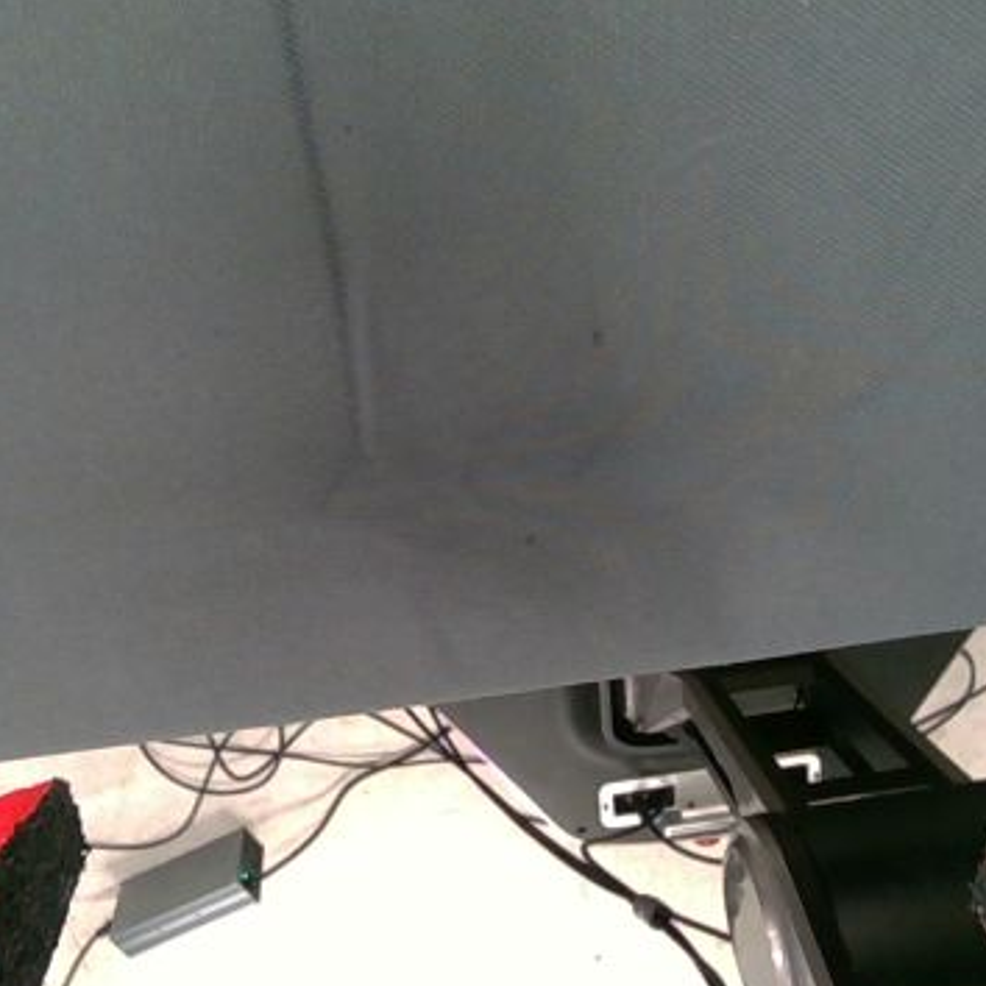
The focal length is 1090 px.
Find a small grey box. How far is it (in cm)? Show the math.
Location: (196, 889)
Opposite edges: (112, 924), (260, 860)
Apparent size = √((260 − 112)² + (924 − 860)²) = 161 px
True size ≈ 22.0 cm
Distance from the camera = focal length × true size ÷ apparent size = 1090 × 22.0 ÷ 161 = 148.9 cm
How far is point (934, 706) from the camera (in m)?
1.429
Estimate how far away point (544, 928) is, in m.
1.602
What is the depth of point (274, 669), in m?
0.242
